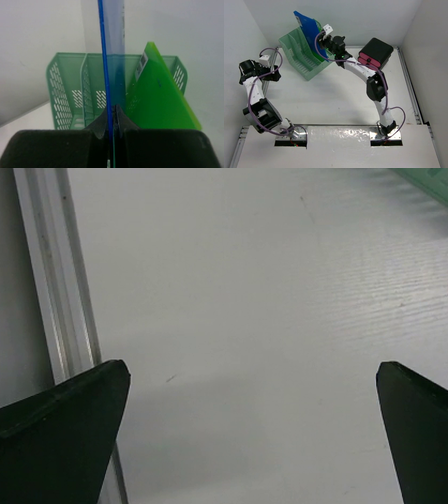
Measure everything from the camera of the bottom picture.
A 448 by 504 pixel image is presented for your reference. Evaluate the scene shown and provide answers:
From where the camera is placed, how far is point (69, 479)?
0.370 feet

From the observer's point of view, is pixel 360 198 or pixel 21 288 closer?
pixel 360 198

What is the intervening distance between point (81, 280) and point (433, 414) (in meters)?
0.298

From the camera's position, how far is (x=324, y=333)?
31.6cm

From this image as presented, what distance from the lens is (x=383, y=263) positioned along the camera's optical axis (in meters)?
0.310

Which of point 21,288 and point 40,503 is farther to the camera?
point 21,288

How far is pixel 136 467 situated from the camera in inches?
13.17

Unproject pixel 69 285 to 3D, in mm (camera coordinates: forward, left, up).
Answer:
(339, 120, 40)

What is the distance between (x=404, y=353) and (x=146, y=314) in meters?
0.201

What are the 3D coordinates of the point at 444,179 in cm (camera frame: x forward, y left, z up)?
(27.6, -15.5, 11.1)

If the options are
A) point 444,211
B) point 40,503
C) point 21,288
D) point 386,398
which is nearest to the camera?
point 40,503

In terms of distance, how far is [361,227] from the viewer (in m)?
0.311

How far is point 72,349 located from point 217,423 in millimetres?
128

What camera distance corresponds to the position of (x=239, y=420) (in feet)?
1.066

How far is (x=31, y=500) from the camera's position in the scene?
0.097 meters

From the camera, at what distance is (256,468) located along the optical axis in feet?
1.063

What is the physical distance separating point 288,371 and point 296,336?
0.028m

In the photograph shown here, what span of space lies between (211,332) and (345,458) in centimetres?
14.2

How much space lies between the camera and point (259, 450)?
32.4 cm

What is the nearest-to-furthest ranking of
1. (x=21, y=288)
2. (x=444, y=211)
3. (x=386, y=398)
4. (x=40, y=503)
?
(x=40, y=503), (x=386, y=398), (x=444, y=211), (x=21, y=288)

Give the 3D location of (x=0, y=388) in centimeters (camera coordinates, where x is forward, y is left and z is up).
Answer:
(37.1, 18.6, -4.3)

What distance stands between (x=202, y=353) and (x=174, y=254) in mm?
80

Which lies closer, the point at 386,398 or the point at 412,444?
the point at 412,444
